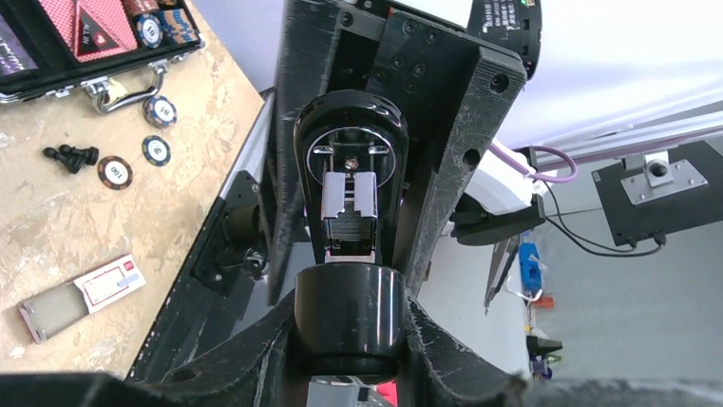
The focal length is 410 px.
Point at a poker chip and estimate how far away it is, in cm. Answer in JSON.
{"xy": [116, 173], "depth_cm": 46.9}
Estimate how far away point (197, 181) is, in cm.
58.2
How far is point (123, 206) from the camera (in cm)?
47.4
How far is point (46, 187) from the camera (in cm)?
40.3
